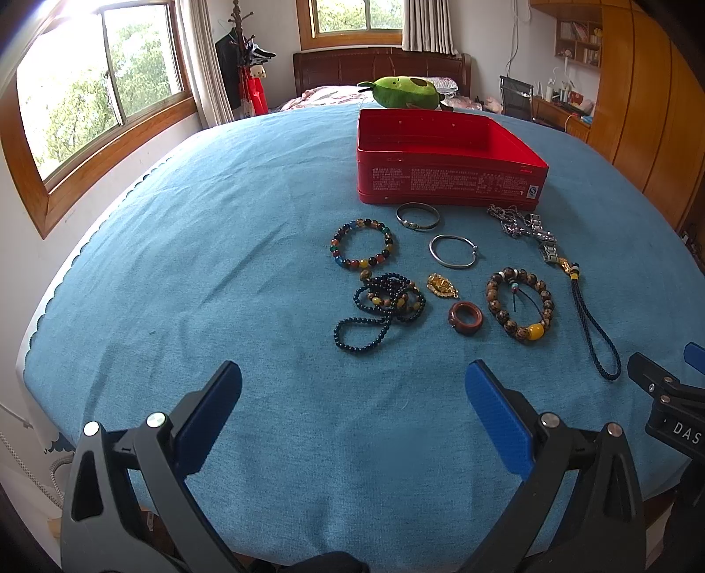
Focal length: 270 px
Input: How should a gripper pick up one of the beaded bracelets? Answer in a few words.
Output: Gently, without straining its string
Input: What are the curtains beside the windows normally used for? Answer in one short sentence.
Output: They are used to block light and give privacy.
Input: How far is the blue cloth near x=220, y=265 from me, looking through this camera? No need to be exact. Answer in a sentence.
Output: The picture puts the blue cloth near x=220, y=265 at a depth of 267 millimeters.
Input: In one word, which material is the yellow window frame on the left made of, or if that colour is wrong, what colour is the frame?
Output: Brown
